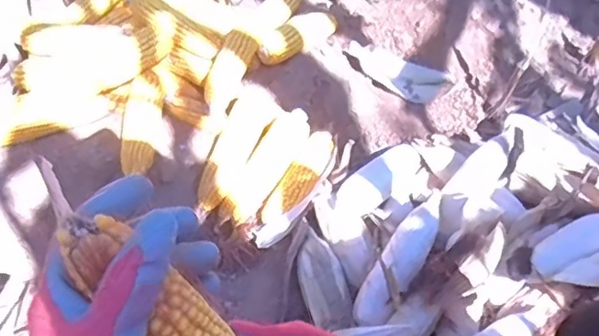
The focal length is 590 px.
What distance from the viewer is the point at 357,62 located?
1057 millimetres

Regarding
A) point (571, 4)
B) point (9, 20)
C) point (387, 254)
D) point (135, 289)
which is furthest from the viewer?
point (571, 4)

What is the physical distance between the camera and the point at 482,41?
3.646ft

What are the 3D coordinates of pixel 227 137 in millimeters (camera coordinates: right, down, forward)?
(-110, -46, 896)

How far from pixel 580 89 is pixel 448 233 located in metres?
0.47

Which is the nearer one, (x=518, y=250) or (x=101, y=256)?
(x=101, y=256)

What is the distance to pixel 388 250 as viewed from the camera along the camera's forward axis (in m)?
0.79

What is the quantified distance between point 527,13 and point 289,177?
2.083ft

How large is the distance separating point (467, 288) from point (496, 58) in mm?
540

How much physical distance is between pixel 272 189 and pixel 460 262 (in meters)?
0.29

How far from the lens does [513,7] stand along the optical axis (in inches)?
45.40

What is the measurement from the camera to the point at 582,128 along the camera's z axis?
1.01 metres

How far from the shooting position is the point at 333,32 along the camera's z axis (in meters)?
1.06

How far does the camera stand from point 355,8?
1140mm

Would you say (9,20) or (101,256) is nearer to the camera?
(101,256)

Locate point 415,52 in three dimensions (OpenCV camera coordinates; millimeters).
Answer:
(216, -216, 1103)

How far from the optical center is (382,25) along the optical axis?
1122 mm

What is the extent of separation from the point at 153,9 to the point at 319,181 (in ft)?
1.28

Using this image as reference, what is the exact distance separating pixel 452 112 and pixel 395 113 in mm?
108

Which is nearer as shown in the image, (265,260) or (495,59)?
(265,260)

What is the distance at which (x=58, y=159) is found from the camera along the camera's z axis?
85.5 centimetres

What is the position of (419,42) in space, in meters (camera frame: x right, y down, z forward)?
(0.225, -0.236, 1.105)

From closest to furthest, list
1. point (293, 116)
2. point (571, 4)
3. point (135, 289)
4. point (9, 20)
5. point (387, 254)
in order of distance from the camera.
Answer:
point (135, 289)
point (387, 254)
point (293, 116)
point (9, 20)
point (571, 4)
